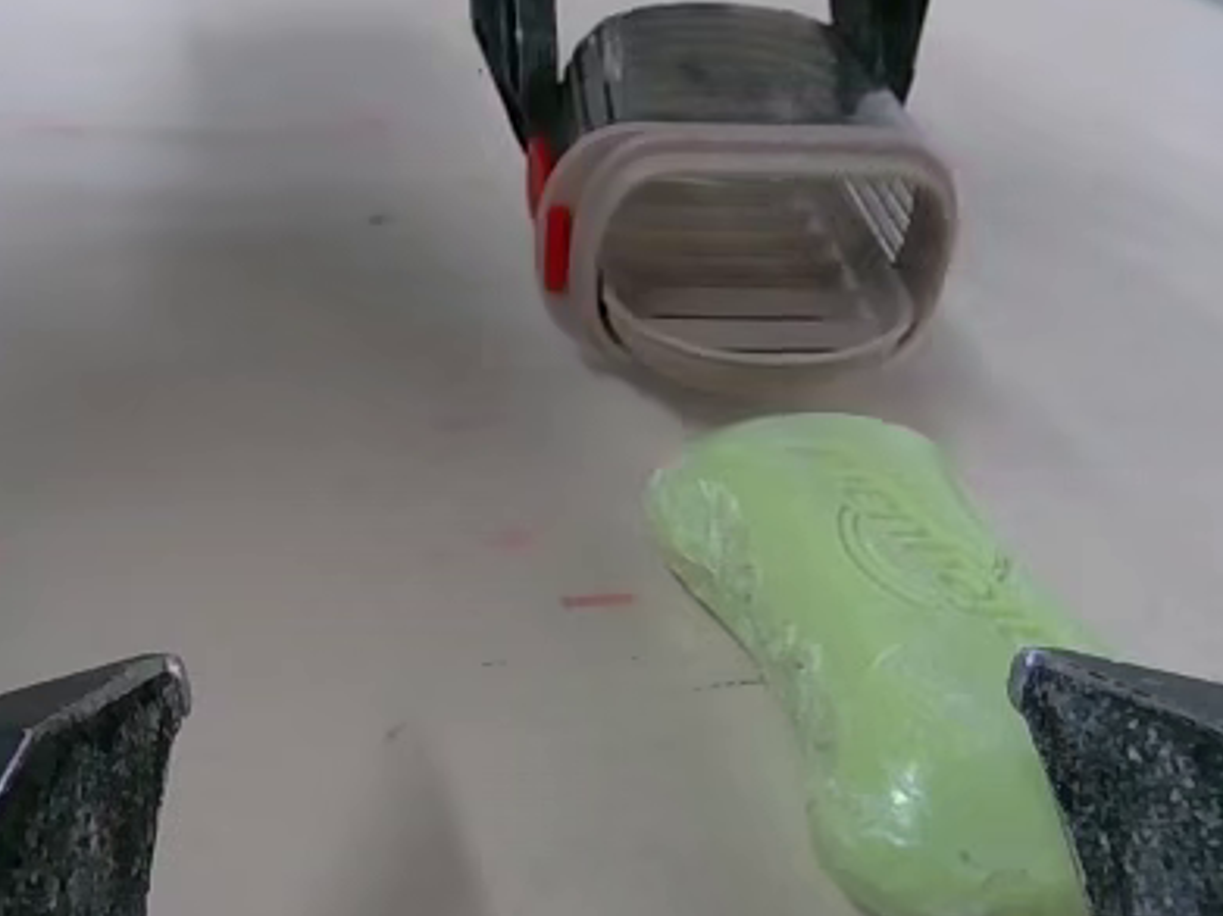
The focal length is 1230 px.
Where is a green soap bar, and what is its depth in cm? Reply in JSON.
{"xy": [827, 533], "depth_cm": 16.2}
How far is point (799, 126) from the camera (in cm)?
20.1
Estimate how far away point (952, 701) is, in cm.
13.6
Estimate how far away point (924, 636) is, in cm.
14.4
